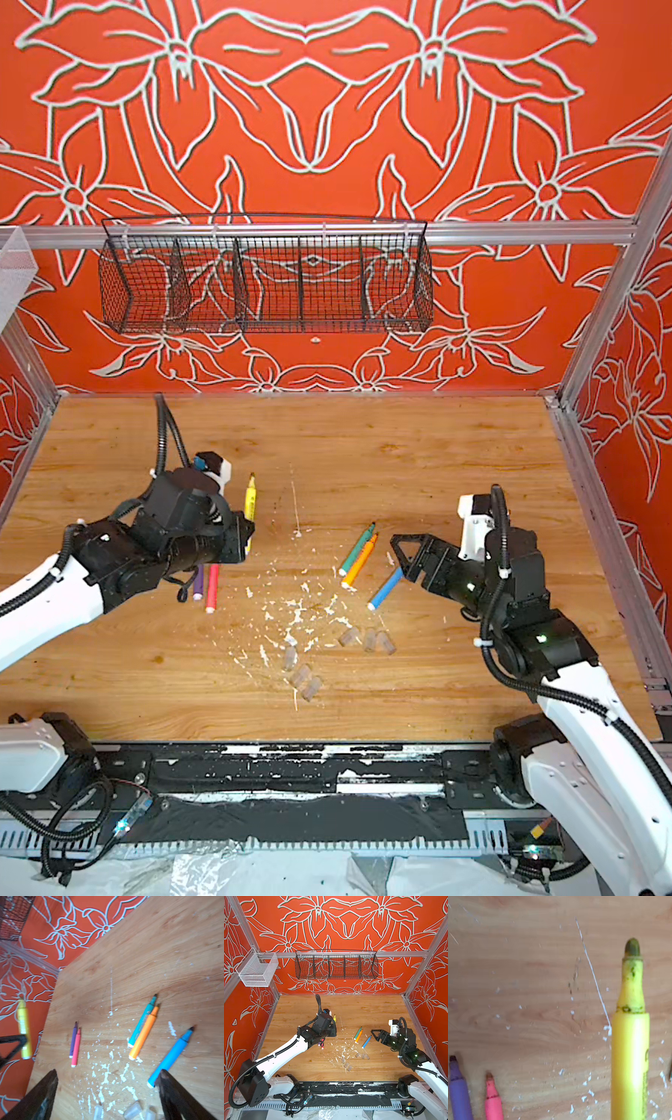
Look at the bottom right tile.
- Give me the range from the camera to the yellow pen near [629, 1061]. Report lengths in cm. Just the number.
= 7.3
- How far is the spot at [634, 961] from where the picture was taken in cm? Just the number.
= 7.5
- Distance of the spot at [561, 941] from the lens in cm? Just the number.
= 33.4
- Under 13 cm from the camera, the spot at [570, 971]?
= no
